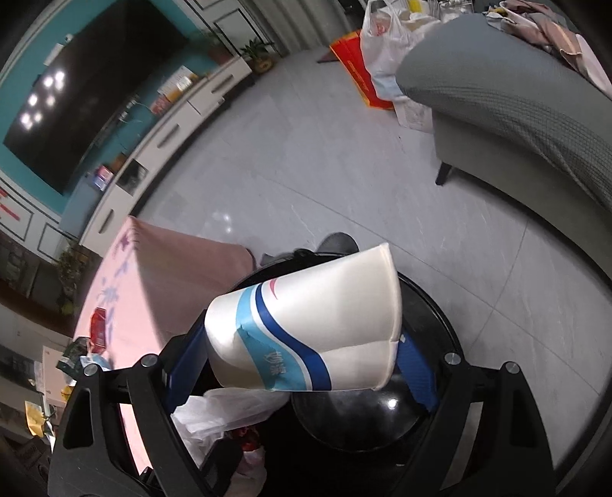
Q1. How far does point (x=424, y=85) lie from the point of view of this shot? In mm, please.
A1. Close to 300 mm.

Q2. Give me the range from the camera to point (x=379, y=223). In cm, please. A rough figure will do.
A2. Roughly 63 cm.

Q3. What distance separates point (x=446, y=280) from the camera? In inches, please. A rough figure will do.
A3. It's roughly 19 in from the lens.

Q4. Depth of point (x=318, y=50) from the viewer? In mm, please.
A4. It's 1566 mm away.

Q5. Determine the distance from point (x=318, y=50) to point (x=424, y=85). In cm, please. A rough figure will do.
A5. About 196 cm, straight-line.

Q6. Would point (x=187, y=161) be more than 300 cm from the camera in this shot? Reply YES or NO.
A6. NO

